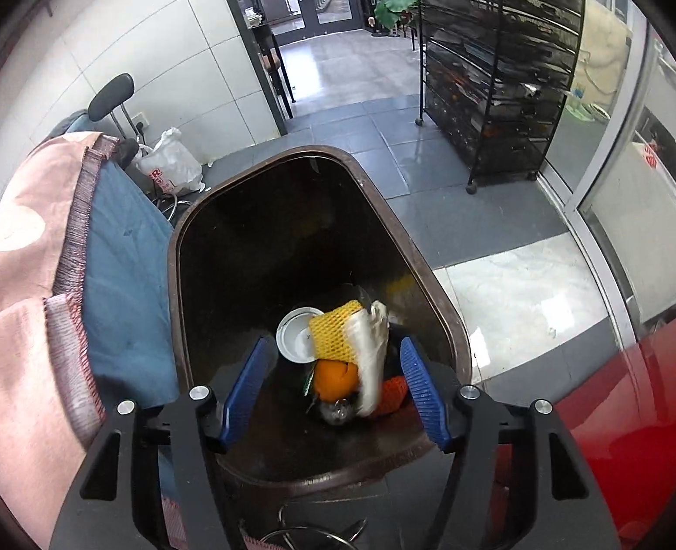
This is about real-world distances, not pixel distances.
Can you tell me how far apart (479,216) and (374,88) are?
4.657 feet

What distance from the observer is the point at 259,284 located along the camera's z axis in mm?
401

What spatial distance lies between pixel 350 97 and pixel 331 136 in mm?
727

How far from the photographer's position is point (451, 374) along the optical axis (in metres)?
0.085

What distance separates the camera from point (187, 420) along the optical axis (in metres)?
0.059

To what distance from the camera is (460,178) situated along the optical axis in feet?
2.916

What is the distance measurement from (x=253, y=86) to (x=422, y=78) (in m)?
0.737

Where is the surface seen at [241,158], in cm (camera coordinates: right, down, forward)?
(-48.0, -58.2, 118.9)

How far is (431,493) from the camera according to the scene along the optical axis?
1.588ft

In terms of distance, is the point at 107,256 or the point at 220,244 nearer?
the point at 107,256

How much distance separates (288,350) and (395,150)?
0.928 meters

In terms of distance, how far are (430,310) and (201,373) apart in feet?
0.641

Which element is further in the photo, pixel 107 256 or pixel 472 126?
pixel 472 126

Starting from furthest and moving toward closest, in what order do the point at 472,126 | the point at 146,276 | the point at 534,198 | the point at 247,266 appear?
the point at 534,198
the point at 472,126
the point at 247,266
the point at 146,276

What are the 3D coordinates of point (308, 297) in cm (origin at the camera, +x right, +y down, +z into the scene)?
(-5.7, 4.3, 51.9)

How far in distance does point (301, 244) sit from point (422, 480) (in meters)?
0.637

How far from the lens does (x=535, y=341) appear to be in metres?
0.598

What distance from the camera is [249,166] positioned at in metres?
1.138

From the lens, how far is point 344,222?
328 millimetres

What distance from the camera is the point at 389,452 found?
135mm

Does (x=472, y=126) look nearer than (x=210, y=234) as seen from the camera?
No

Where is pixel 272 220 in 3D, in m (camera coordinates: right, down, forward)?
(-0.084, -0.070, 0.331)

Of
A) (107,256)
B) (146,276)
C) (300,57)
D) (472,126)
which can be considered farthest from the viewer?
(300,57)
